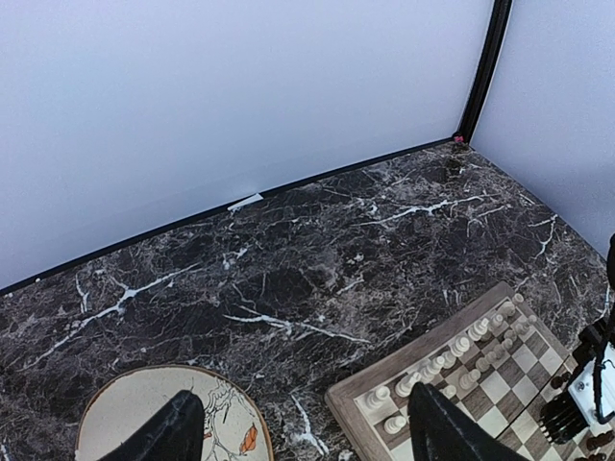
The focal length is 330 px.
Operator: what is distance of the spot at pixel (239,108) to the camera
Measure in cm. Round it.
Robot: 44
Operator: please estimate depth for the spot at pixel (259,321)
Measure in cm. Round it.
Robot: 37
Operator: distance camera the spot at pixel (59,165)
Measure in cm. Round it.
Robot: 34
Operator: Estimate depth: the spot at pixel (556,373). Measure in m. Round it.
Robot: 0.29
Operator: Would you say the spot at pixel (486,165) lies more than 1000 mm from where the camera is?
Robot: No.
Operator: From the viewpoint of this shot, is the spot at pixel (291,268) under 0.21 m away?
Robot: No.
